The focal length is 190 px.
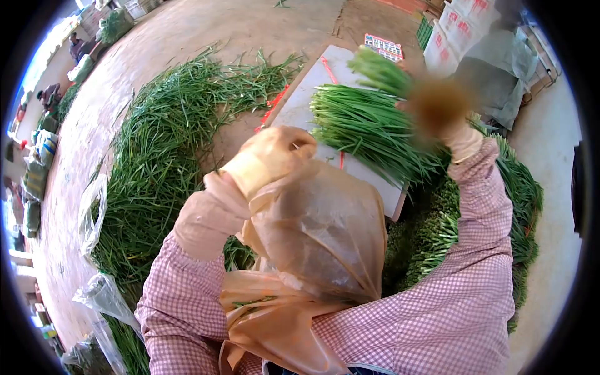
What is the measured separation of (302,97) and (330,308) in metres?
0.482

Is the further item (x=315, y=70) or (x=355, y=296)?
(x=315, y=70)

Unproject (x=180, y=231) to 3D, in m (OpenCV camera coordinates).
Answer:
(-0.132, 0.048, 0.189)

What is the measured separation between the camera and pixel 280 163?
9.11 inches

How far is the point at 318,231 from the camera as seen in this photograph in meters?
0.266

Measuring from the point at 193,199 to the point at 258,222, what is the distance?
0.145m

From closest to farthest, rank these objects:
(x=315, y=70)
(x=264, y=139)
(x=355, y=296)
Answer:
(x=264, y=139) → (x=355, y=296) → (x=315, y=70)

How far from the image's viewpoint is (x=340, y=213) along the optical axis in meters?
0.267

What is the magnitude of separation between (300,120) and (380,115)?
0.191m

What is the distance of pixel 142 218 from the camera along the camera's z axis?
22.19 inches

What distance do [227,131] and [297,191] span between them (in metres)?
0.667

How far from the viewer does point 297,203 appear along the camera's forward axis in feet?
0.893

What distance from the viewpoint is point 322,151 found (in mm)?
419

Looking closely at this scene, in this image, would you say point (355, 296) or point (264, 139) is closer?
point (264, 139)

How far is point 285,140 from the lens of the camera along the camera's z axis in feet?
0.795

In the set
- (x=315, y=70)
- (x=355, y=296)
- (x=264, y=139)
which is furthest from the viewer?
(x=315, y=70)

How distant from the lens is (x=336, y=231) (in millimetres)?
269

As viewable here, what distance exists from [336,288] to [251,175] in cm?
23.0

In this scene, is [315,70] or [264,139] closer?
[264,139]

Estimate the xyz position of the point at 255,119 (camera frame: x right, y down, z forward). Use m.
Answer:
(-0.176, -0.312, 0.803)

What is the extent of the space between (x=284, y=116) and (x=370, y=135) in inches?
8.34

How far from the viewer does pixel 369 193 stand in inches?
12.03

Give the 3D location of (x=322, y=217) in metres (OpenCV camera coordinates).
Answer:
(0.038, 0.039, 0.264)
